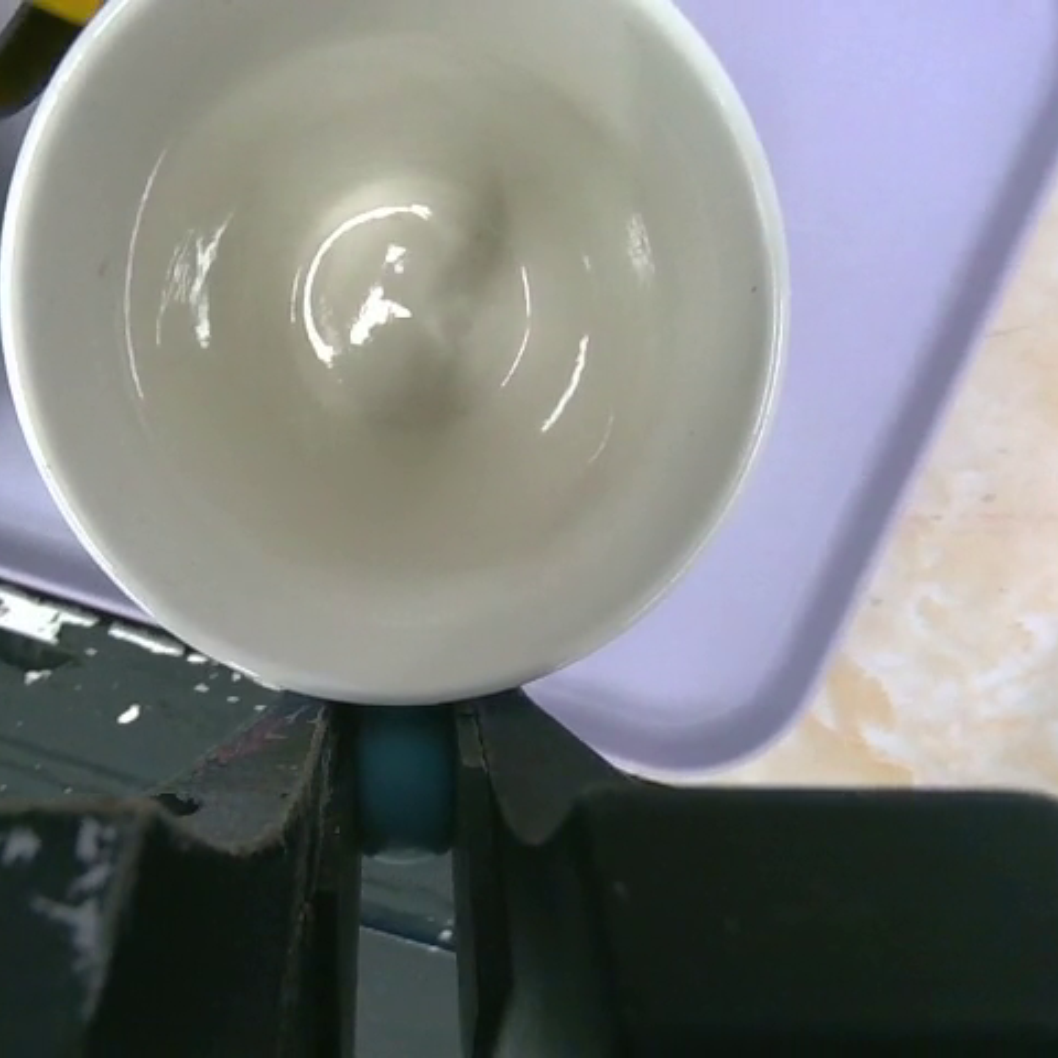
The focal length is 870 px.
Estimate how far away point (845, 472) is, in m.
0.220
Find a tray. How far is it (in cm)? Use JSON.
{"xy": [915, 120], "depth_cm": 20.1}
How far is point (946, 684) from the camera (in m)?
0.239
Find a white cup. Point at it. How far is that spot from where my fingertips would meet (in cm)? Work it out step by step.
Where the fingertips would meet: at (416, 653), depth ~ 14.9 cm
White cup: at (397, 292), depth ~ 14.0 cm
Forward = object depth - fingertip depth = 14.0 - 14.9 = -0.9 cm
Right of the fingertips ~ -0.3 cm
Down from the fingertips ~ -6.0 cm
Total distance = sqrt(forward**2 + right**2 + down**2) = sqrt((-0.9)**2 + (-0.3)**2 + (-6.0)**2) = 6.1 cm
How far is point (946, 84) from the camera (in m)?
0.200
